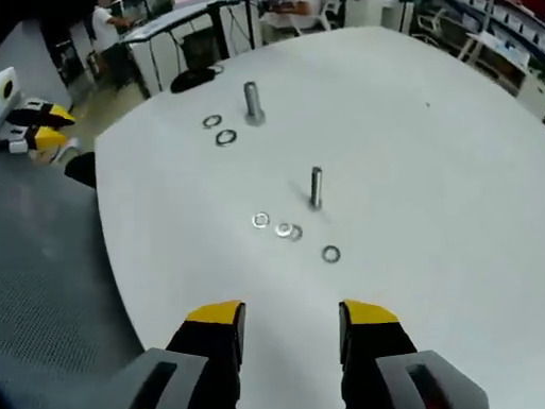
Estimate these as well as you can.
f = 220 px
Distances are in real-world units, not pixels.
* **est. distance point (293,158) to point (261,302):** 180mm.
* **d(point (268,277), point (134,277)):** 162mm.
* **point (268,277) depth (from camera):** 209mm.
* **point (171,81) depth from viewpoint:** 1662mm.
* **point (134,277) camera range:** 221mm.
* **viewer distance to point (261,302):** 196mm.
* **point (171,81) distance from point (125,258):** 1990mm.
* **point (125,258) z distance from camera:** 235mm.
